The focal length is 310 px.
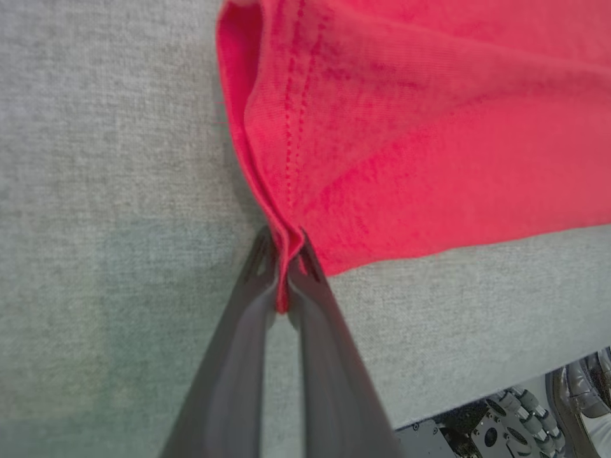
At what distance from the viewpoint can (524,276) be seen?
144 mm

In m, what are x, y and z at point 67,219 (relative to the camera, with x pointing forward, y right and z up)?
(0.074, -0.062, 0.002)

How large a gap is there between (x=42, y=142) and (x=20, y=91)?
1.3 centimetres

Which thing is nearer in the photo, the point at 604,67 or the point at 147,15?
the point at 147,15

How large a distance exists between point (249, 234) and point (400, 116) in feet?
0.219

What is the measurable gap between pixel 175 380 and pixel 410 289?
0.284 ft

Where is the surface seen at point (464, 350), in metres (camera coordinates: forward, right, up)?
(0.136, 0.065, -0.050)

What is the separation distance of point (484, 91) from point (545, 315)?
10.6 centimetres

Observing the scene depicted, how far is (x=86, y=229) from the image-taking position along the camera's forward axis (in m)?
0.076

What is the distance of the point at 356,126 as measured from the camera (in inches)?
4.07

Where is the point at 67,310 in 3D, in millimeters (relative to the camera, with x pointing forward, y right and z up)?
(77, -64, -22)

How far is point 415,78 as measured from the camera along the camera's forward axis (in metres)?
0.105

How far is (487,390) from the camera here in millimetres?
148

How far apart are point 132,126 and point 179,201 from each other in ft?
0.076

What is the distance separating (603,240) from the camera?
166 mm

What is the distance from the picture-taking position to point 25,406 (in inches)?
3.02

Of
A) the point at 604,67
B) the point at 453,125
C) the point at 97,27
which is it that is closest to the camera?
the point at 97,27

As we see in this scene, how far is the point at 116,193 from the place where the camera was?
78mm

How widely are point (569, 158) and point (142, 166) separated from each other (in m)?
0.182

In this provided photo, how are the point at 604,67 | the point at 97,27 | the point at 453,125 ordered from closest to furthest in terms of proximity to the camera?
the point at 97,27, the point at 453,125, the point at 604,67

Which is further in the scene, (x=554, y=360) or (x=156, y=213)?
(x=554, y=360)

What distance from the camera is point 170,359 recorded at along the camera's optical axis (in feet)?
0.295
